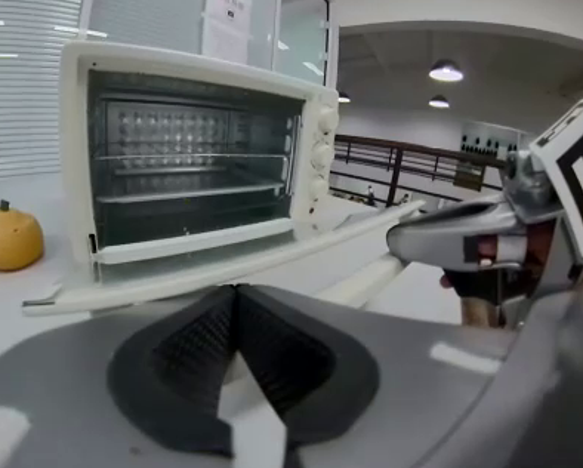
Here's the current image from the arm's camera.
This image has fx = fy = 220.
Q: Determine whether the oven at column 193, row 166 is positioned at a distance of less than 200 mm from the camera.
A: no
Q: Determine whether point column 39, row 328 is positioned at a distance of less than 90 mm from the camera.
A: no
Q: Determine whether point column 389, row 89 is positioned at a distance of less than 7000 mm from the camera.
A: yes
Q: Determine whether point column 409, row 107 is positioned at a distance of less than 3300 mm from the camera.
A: no
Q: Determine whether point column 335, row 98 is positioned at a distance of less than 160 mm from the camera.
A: no
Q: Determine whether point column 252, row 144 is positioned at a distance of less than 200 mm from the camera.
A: no
